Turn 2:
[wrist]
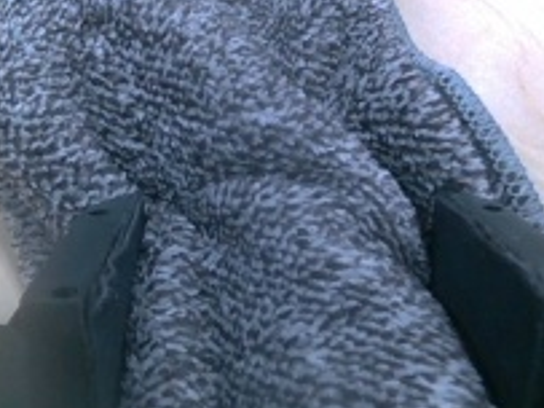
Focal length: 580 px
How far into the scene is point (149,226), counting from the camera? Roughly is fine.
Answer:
about 10cm
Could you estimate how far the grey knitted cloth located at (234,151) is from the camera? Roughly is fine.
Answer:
about 10cm
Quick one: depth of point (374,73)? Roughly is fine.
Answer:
about 11cm
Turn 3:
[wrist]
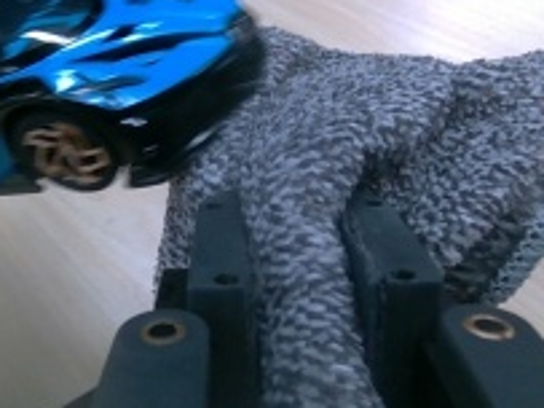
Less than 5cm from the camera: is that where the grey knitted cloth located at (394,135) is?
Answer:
no
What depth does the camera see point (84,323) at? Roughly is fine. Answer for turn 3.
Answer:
about 22cm
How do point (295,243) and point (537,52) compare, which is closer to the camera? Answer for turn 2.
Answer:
point (295,243)
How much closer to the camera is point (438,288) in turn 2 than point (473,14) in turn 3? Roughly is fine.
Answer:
24cm
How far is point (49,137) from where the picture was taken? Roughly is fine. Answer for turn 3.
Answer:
about 11cm
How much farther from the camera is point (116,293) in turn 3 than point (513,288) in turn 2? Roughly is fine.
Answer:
15cm
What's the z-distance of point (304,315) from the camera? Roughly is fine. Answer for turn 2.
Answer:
about 8cm
